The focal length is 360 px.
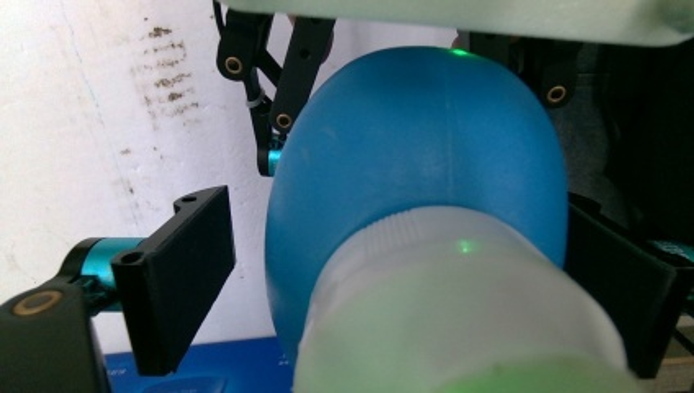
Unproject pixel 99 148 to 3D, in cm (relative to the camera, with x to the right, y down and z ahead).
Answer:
(-19.6, -3.8, 27.8)

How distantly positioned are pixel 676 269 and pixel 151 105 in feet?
1.00

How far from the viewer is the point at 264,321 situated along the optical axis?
327 millimetres

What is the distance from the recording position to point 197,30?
0.26m

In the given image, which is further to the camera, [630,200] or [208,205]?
[630,200]

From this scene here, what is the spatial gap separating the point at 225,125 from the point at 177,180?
2.41 inches

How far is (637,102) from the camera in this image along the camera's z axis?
0.30 m

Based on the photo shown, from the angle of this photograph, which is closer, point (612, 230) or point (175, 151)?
point (612, 230)

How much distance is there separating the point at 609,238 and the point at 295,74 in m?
0.09

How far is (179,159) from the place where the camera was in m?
0.28

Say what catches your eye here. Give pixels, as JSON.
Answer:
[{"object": "white cap", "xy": [457, 302]}]

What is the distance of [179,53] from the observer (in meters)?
0.26

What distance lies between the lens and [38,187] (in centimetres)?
28.5

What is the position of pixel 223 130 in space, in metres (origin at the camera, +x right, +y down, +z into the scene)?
(-0.097, -0.052, 0.278)

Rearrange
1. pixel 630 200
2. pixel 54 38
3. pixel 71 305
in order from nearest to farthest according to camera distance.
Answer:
1. pixel 71 305
2. pixel 54 38
3. pixel 630 200

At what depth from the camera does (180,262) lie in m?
0.07

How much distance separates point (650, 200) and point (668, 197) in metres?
0.01

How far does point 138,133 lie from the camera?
0.28 meters
